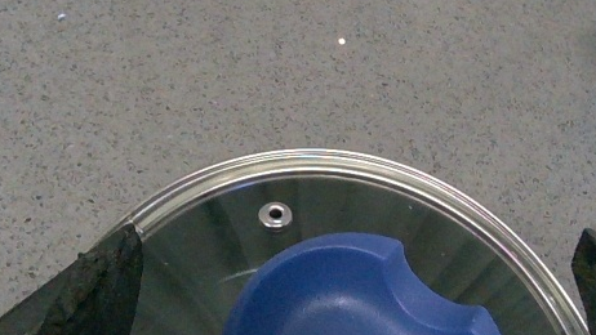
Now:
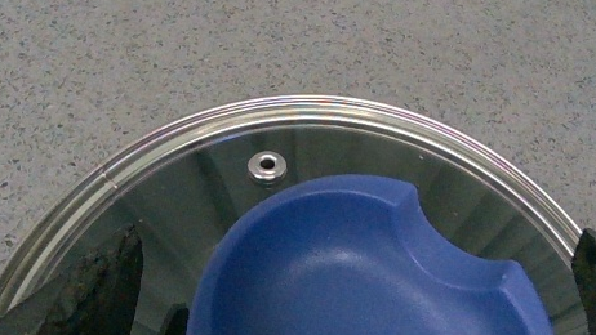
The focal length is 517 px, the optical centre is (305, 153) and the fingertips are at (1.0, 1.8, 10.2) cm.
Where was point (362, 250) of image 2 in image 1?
[357, 296]
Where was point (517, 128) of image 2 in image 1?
[504, 169]
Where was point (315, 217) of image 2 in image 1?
[318, 268]
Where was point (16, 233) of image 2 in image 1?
[38, 266]
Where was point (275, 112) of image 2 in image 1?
[280, 164]
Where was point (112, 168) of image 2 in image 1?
[138, 215]
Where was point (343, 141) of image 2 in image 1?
[341, 190]
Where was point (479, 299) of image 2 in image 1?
out of view
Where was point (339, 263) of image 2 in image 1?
[338, 306]
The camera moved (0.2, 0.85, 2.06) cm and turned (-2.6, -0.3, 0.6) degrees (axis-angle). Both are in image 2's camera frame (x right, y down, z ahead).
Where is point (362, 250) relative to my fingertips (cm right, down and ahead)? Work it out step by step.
Same point in image 1: (357, 296)
Lens distortion: small
With the camera's turn undone = (357, 296) rotated by (2.6, 0.3, -0.6) degrees = (360, 271)
Shift in y = 271 - 250 = 21 px
Pixels from centre = 271 - 153 = 118 px
Depth = (focal length * move down - pixels from centre * move ahead) / shift = (517 * 0.85 - 118 * 2.06) / 21 = (439.45 - 243.08) / 21 = 196.37 / 21 = 9.4 cm
Right of the camera = (x - centre x) * depth / focal length = (362 - 305) * 9.4 / 517 = 1.0 cm
Down from the camera = (y - centre y) * depth / focal length = (250 - 153) * 9.4 / 517 = 1.8 cm
Offset = (right, down, depth) - fingertips = (1.0, 1.8, 9.4) - (1.0, 1.8, 10.2) = (0.0, 0.0, -0.8) cm
Between the fingers? yes
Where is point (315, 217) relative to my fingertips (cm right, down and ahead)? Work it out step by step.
Same point in image 1: (318, 268)
Lens distortion: small
With the camera's turn undone = (318, 268) rotated by (2.6, 0.3, -0.6) degrees = (322, 243)
Shift in y = 243 - 217 = 26 px
Pixels from centre = 243 - 153 = 90 px
Depth = (focal length * move down - pixels from centre * move ahead) / shift = (517 * 0.85 - 90 * 2.06) / 26 = (439.45 - 185.4) / 26 = 254.05 / 26 = 9.8 cm
Right of the camera = (x - centre x) * depth / focal length = (315 - 305) * 9.8 / 517 = 0.2 cm
Down from the camera = (y - centre y) * depth / focal length = (217 - 153) * 9.8 / 517 = 1.2 cm
Offset = (right, down, depth) - fingertips = (0.2, 1.2, 9.8) - (1.0, 1.8, 10.2) = (-0.8, -0.6, -0.4) cm
Between the fingers? yes
